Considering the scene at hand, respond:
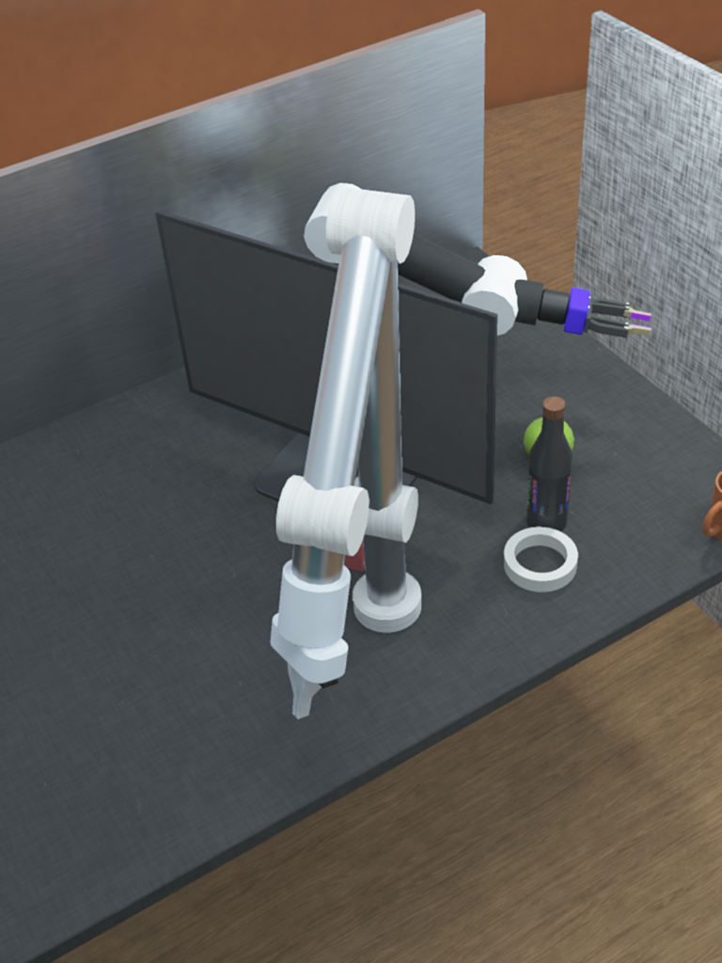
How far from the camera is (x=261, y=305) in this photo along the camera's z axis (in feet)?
6.069

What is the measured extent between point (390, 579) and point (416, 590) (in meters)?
0.070

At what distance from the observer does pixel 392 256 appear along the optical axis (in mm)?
1395

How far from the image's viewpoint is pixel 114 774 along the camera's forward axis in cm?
165.6

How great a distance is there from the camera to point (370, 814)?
2.478m

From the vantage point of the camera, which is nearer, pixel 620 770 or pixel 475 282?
pixel 475 282

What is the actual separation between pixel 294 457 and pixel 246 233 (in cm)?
39.7

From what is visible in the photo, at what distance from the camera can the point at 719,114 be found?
2131 millimetres

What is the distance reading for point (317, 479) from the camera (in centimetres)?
135.3

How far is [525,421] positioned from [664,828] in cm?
86.8

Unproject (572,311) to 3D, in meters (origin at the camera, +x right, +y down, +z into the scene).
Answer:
(0.313, -0.251, 1.913)

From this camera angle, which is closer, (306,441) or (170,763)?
(170,763)

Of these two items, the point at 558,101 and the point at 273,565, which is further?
the point at 558,101

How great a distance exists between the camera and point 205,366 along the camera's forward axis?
2013mm

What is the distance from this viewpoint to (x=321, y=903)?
2352 millimetres

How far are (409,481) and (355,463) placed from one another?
633mm

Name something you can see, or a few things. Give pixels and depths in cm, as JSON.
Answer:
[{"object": "mug", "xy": [715, 513], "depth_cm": 183.0}]

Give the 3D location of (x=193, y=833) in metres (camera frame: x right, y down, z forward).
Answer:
(-0.206, 0.432, 1.588)
